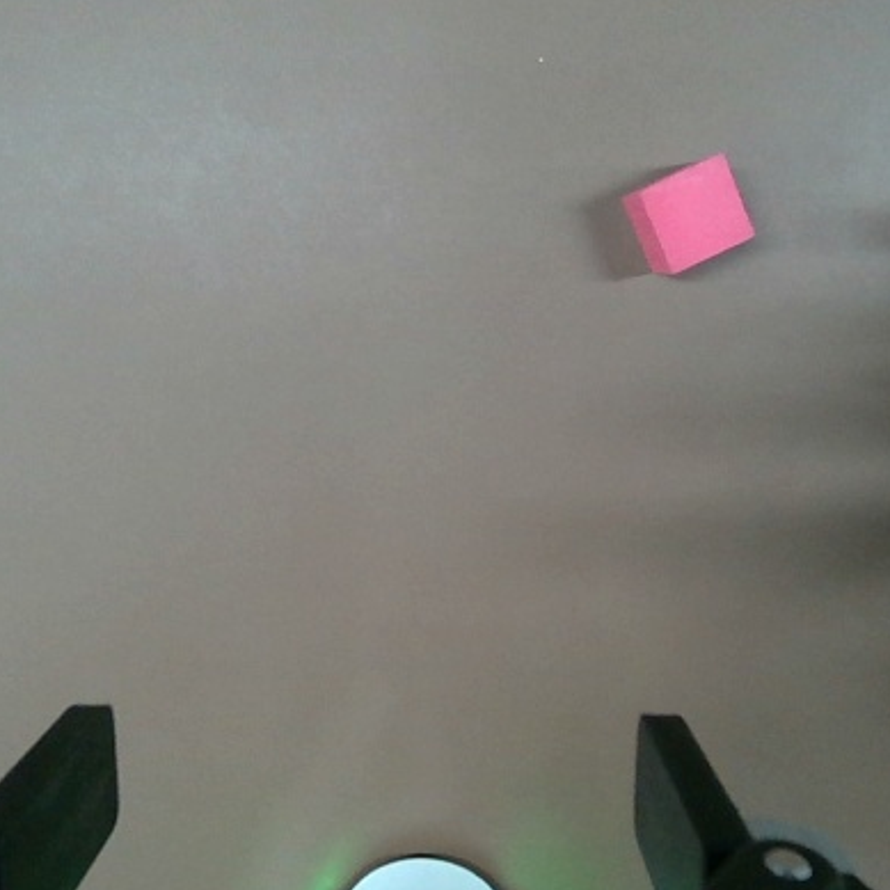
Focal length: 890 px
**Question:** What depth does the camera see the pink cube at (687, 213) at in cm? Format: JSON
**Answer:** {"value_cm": 58.2}

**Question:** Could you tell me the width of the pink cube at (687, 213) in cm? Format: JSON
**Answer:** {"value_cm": 7.1}

